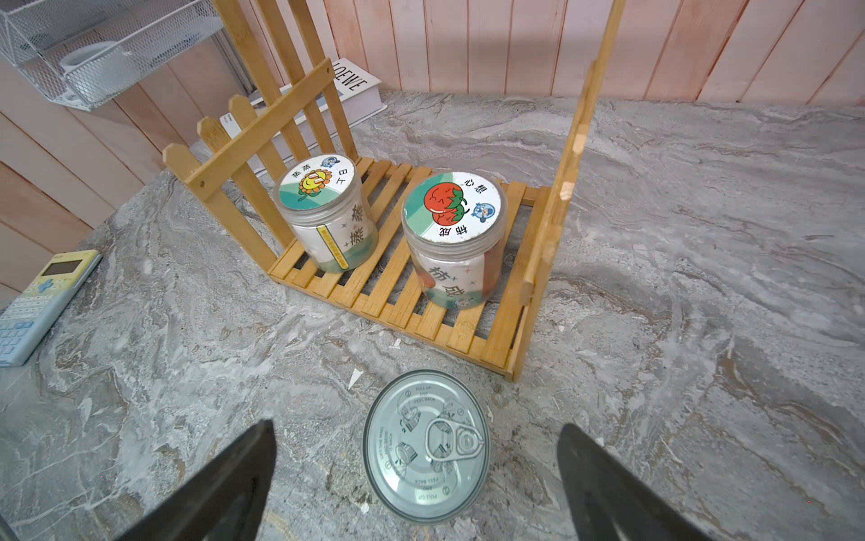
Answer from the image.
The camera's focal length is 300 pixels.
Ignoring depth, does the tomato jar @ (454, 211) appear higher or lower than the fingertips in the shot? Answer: higher
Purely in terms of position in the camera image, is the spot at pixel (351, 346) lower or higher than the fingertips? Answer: higher
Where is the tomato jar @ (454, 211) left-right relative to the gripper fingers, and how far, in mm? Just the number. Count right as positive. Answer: +29
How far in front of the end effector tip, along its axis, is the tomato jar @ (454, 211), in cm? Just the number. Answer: 16.8
